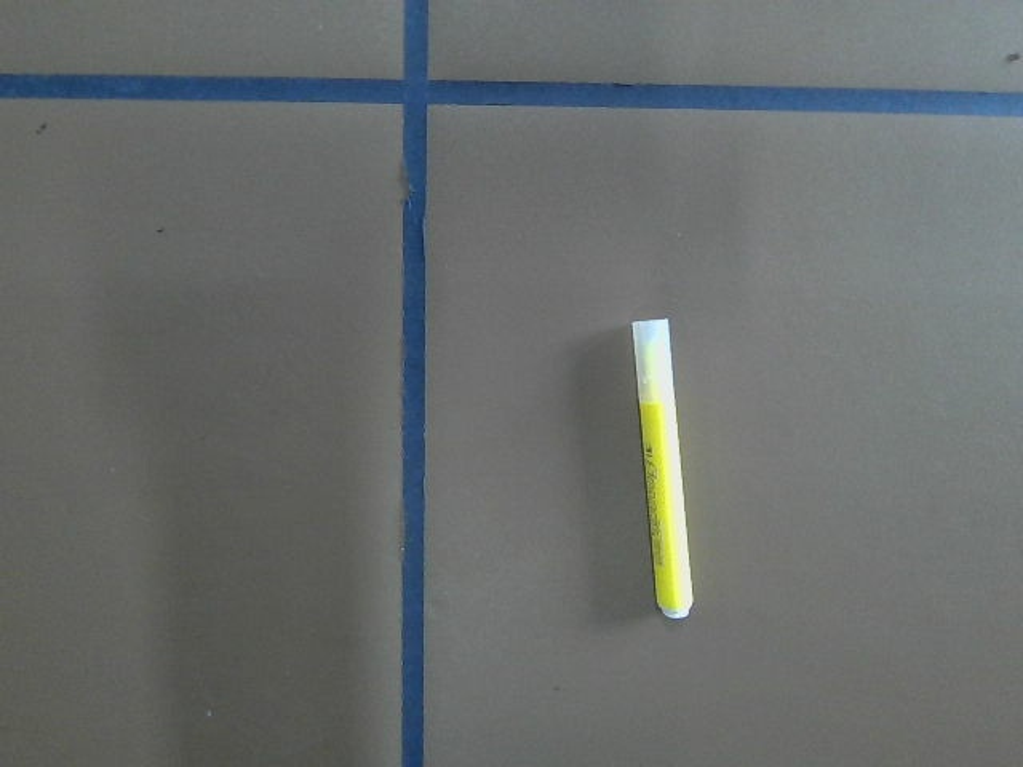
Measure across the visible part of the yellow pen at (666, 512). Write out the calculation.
True size ≈ 13.4 cm
Edges: (649, 319), (676, 619)
Size in pixels = √((676 − 649)² + (619 − 319)²) = 301 px
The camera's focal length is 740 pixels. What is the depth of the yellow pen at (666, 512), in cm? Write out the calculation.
Distance from the camera = focal length × true size ÷ size in pixels = 740 × 13.4 ÷ 301 = 32.9 cm
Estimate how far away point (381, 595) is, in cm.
33.6
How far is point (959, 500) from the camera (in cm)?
33.9
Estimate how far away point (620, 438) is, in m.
0.333
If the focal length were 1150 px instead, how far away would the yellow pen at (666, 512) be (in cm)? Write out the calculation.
Distance from the camera = focal length × true size ÷ size in pixels = 1150 × 13.4 ÷ 301 = 51.2 cm
